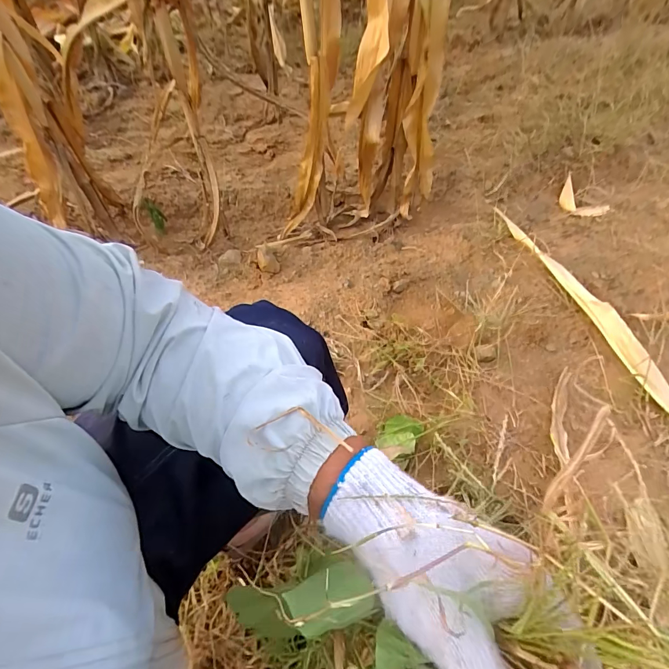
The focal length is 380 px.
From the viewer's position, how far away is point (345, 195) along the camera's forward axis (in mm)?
1253

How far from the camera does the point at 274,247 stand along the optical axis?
1137 millimetres

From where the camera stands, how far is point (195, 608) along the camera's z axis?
58.0cm

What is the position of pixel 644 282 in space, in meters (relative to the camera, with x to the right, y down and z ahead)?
(0.764, -0.129, 0.939)

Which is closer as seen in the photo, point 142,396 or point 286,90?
point 142,396

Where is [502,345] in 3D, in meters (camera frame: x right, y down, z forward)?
(0.378, 0.025, 0.857)

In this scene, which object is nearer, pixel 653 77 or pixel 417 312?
pixel 417 312

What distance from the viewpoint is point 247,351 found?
27.2 cm

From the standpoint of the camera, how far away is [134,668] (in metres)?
0.212

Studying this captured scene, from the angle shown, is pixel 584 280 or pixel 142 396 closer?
pixel 142 396

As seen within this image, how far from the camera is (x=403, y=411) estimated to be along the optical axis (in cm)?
80.9

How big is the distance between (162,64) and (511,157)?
1874 mm

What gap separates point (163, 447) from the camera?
1.071 ft

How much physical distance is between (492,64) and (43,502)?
2501mm

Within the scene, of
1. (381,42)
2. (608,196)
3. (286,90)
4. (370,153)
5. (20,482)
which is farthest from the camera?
(286,90)

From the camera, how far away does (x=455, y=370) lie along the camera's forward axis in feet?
2.783

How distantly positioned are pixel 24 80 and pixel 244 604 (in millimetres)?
1131

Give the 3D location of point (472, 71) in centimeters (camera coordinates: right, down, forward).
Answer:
(70.3, -133.6, 193.4)

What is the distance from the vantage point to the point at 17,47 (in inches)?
32.20

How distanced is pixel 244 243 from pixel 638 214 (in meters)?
1.205

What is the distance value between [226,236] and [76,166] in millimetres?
426

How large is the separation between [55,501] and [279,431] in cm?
12.9

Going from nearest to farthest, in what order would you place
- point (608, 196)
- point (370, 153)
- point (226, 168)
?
point (370, 153)
point (608, 196)
point (226, 168)
